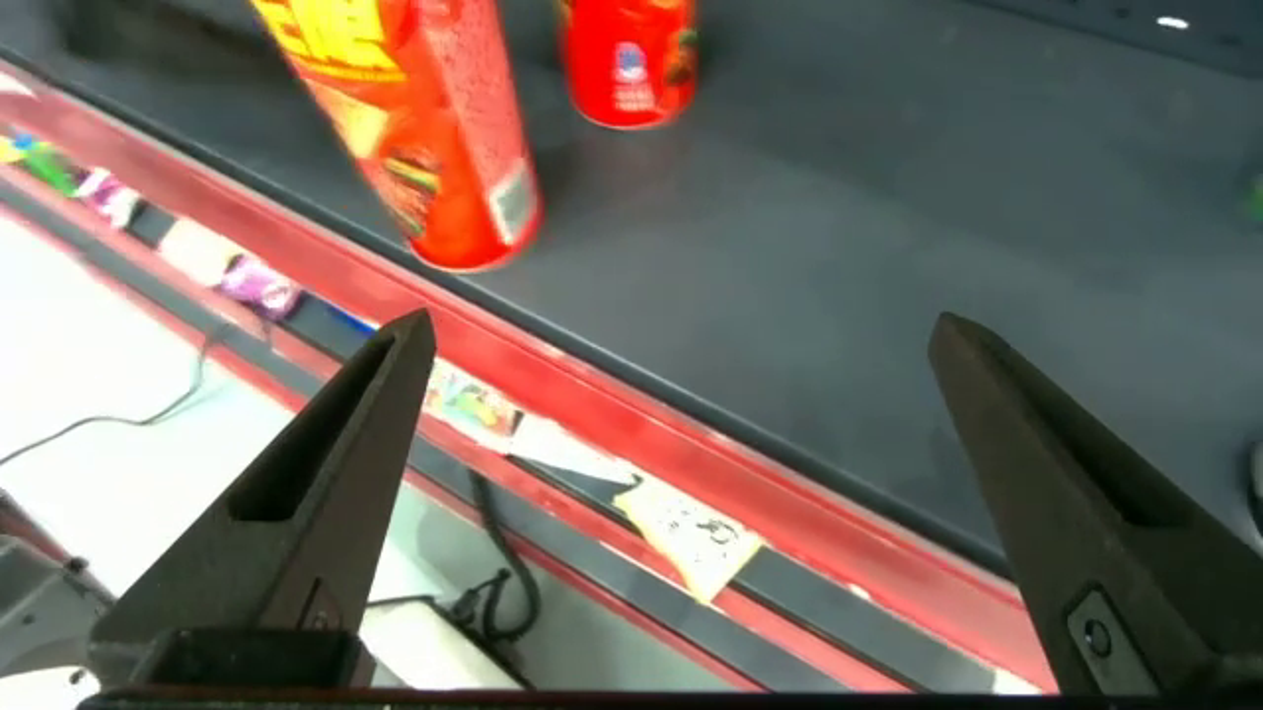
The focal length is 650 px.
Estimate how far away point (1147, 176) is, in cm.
29.7
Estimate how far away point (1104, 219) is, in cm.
28.7
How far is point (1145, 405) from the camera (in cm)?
24.7
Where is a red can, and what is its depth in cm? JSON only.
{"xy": [628, 38], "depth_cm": 28.0}
